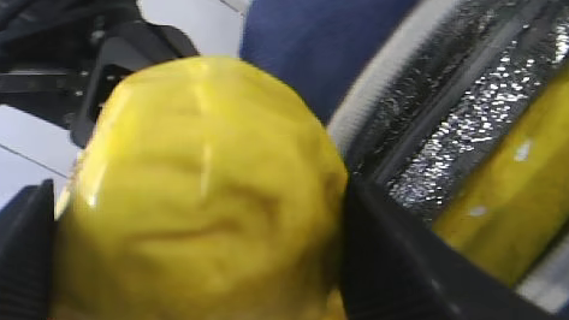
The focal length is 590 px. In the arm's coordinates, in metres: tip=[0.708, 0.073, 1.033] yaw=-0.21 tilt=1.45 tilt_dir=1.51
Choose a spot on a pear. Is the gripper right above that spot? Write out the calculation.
Pear: at (201, 308)
Going straight down, the gripper lands at: (197, 217)
Gap right in the image ≈ 0.002 m
Gap up in the image ≈ -0.023 m
Image right, in the arm's axes = (cos(yaw), sin(yaw)) = (cos(-0.21), sin(-0.21)) = (0.978, -0.208)
Image up, in the arm's axes = (-sin(yaw), cos(yaw)) = (0.208, 0.978)
Move = gap right × image right + gap up × image up = 0.002 × (0.978, -0.208) + (-0.023) × (0.208, 0.978) = (-0.003, -0.023) m
New position = tip + move = (0.708, 0.073) + (-0.003, -0.023) = (0.705, 0.050) m
Length of the move = √((-0.003)² + (-0.023)²) = 0.023 m
Lined up (within 0.02 m)? 0.023 ≥ 0.02, so no
